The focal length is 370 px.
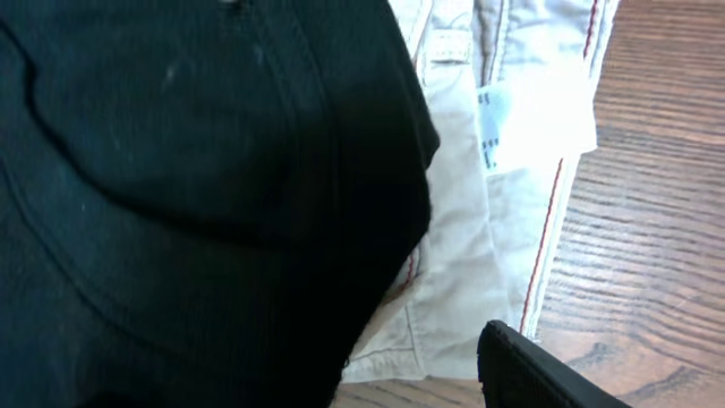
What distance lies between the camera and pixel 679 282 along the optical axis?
0.14 meters

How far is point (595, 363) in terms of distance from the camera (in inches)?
5.87

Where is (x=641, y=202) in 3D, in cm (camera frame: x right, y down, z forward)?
(11.5, -0.1, 15.0)

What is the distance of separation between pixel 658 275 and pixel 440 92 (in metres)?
0.12

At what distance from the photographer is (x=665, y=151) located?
150 millimetres

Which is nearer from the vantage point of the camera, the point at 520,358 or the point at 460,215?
the point at 520,358

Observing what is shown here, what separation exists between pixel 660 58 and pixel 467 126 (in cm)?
8.8

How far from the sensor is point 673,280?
0.477 ft

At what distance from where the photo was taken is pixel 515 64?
14.8 cm

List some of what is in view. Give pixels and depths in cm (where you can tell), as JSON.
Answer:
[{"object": "black shirt", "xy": [204, 194]}, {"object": "small printed label", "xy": [488, 128], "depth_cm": 15.0}, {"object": "cream garment", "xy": [511, 215], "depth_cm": 15.1}]

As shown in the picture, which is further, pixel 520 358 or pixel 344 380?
pixel 344 380

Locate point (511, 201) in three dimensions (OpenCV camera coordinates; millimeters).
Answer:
(61, -2, 151)

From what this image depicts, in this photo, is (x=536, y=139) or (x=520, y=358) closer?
(x=520, y=358)

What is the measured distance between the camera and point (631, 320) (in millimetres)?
148

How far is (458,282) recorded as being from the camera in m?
0.15

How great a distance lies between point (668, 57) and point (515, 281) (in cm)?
11.4

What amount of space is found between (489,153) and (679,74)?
86 mm

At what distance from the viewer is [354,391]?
0.561 feet
